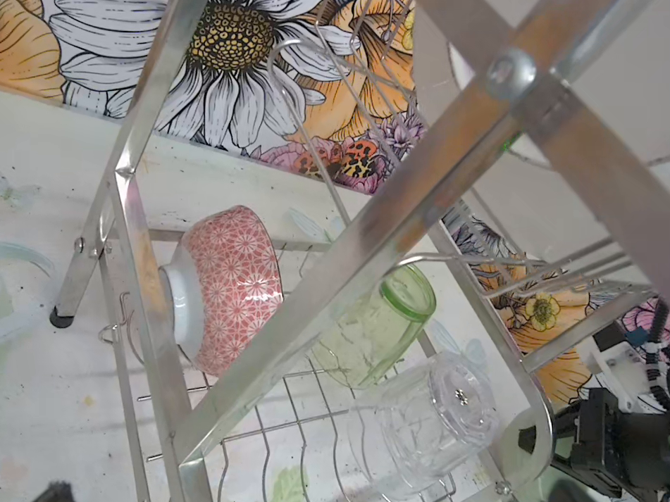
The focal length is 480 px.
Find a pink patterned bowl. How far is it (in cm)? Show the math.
Location: (230, 247)
Endpoints: (201, 294), (281, 284)
Span in pixels = sqrt((281 - 201)**2 + (294 - 284)**2) = 81 px
True span ~ 4.9 cm
Distance = focal length * true span / span in pixels = 480 * 4.9 / 81 = 29.0 cm
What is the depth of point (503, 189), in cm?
19.0
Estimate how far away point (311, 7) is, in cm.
55.0
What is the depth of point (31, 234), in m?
0.39
